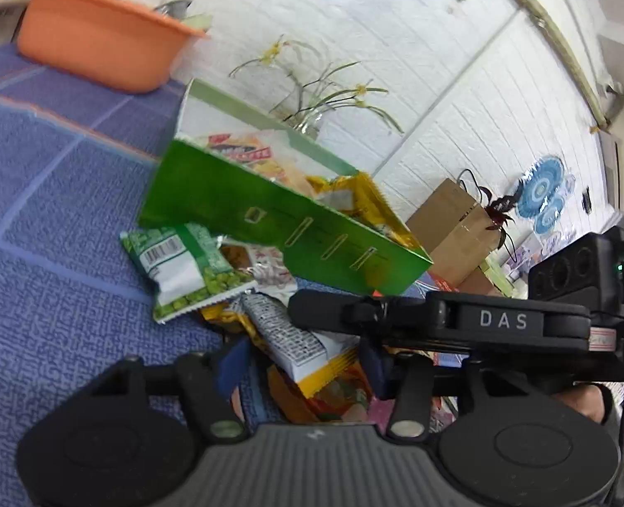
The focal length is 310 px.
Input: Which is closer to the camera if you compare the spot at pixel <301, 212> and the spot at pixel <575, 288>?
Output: the spot at pixel <575, 288>
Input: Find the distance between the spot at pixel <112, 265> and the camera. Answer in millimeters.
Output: 151 mm
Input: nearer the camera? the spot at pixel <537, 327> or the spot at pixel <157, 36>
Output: the spot at pixel <537, 327>
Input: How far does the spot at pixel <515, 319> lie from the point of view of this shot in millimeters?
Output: 95 mm
